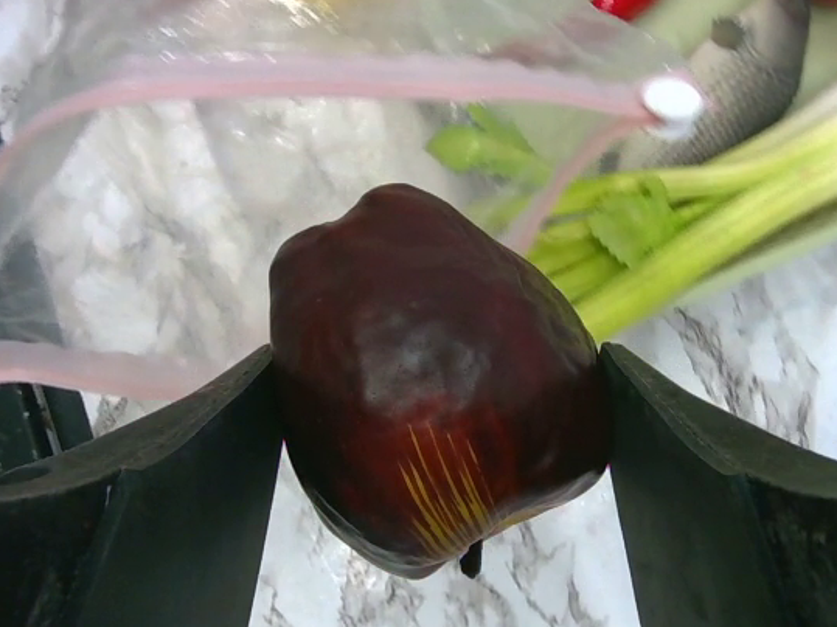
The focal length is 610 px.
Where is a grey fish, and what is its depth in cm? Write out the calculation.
Pixel: (746, 67)
Endpoints: (691, 57), (775, 120)
Size in the image = √((775 - 691)² + (120 - 57)²) = 105 px
Physical size ≈ 5.3 cm
Distance from the camera = focal length · physical size / size in the image = 610 · 5.3 / 105 = 30.8 cm
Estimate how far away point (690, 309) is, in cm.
32.9
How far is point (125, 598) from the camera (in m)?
0.073
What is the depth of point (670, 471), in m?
0.094
